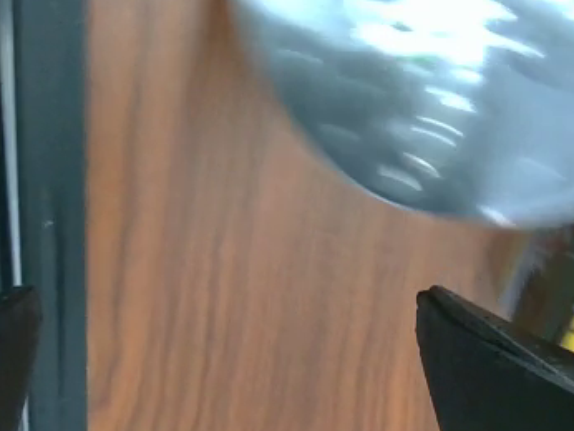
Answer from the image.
Q: what depth is the spot at pixel [160, 159] at
In meters, please. Digits only.
A: 0.233
Q: From this vantage point, how far off is the spot at pixel [175, 372]? In meters, please. Digits only.
A: 0.287
Q: Could you estimate how much farther the spot at pixel [58, 203] is from the camera than the spot at pixel [465, 189]? In meters, please. Digits only.
A: 0.149
Q: depth check: the spot at pixel [549, 60] vs the spot at pixel [15, 383], which is farther
A: spot at pixel [15, 383]
Q: Guess how far the spot at pixel [12, 370] is from the lens. In meters, please. Digits only.
A: 0.129
Q: How far apart, point to point, are the spot at pixel [58, 203] and the spot at pixel [175, 372]? In meters, please. Digits only.
A: 0.090
